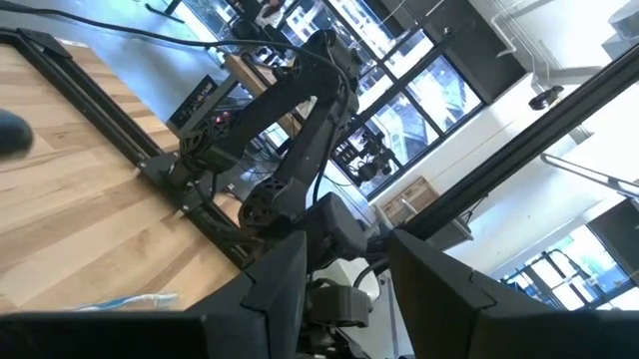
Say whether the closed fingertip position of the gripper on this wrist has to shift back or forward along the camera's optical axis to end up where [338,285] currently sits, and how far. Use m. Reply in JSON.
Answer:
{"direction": "forward", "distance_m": 0.204}

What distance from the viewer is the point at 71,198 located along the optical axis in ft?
1.471

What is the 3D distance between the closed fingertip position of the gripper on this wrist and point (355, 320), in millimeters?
227

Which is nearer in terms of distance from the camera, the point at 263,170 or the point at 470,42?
the point at 263,170

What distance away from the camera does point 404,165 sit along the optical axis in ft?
14.716

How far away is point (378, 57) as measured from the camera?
3986 millimetres

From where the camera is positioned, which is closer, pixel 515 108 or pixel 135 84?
pixel 135 84

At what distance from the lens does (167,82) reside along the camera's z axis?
9.378 feet

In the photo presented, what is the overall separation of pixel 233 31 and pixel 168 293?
12.995ft

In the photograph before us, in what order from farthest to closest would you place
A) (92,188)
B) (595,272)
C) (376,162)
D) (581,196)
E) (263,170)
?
(595,272) → (581,196) → (263,170) → (376,162) → (92,188)

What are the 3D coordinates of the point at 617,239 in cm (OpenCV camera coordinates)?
(350.5, 67.9, 378.9)

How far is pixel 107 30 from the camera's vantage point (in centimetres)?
267.4

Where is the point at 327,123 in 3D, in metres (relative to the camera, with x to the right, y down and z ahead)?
(0.008, -0.079, 0.429)

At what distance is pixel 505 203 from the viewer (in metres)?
3.835

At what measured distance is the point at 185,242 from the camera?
1.831 ft

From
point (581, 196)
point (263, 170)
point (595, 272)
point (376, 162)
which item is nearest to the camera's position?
point (376, 162)

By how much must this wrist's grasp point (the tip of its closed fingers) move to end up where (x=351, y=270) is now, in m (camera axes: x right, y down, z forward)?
(0.034, 0.108, 0.357)

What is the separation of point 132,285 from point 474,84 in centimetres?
453.3

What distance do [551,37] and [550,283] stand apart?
9.290 feet

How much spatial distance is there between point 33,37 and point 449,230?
2.341 metres

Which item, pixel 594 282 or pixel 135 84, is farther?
pixel 594 282

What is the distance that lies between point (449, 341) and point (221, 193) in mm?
724

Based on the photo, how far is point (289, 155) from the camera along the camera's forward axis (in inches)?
16.64

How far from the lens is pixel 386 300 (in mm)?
3304

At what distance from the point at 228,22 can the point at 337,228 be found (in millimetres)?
4227

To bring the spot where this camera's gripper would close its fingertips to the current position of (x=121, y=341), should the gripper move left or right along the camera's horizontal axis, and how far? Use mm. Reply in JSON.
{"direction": "left", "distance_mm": 32}

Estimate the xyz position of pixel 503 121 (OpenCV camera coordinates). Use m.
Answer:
(2.311, -0.780, 4.077)
